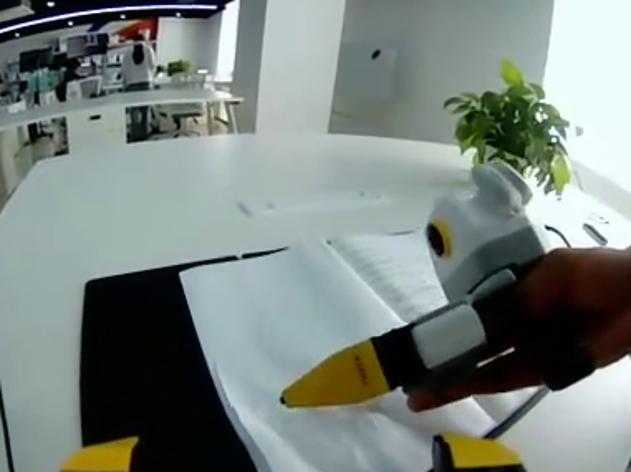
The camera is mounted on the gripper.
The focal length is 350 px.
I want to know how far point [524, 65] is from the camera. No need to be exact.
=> 2055mm.
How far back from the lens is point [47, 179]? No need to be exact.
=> 616mm.
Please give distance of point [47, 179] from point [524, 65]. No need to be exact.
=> 2857mm.
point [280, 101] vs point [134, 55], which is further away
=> Point [134, 55].
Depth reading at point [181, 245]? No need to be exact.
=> 421mm.
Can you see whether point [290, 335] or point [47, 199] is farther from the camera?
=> Point [47, 199].
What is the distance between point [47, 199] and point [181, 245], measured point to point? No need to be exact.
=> 362mm.
